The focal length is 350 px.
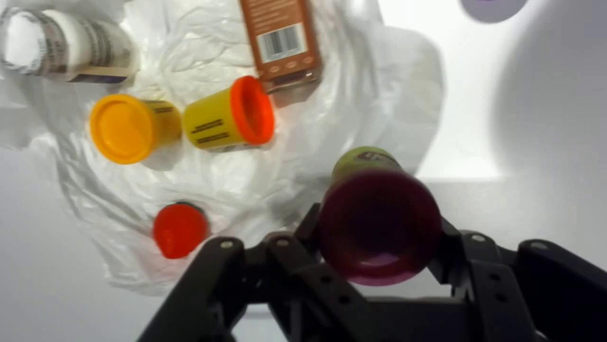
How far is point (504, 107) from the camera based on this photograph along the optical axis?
0.249 metres

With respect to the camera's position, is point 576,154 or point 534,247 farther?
point 576,154

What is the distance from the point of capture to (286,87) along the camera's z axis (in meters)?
0.234

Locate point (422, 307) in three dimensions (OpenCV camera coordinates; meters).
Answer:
(0.031, 0.036, 0.093)

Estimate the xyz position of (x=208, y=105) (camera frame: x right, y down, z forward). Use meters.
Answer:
(-0.070, -0.049, 0.251)

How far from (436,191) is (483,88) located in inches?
3.25

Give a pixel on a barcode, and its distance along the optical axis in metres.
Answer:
(282, 43), 0.224 metres

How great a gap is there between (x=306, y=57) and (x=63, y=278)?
1.172 feet

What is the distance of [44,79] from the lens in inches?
9.99

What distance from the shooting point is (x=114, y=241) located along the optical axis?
11.23 inches

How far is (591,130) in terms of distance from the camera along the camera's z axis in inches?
9.49

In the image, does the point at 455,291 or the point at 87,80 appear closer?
the point at 455,291

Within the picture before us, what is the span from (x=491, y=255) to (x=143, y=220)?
0.290 metres

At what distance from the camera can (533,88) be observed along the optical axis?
0.794 feet

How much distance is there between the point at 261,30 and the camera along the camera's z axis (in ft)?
0.735

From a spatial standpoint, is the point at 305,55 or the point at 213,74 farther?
the point at 213,74

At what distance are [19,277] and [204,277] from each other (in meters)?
0.419

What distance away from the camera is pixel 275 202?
255 millimetres
